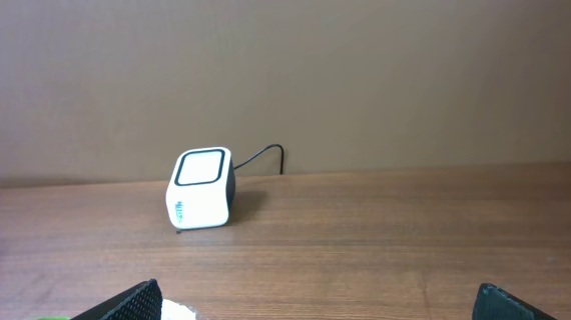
Q: By how much, and which way, is the white barcode scanner off to the side of the gripper (inches)?
A: 6.7 inches to the left
Q: What's the along-axis gap between the gripper tips and the white barcode scanner (inches)?
A: 13.8 inches
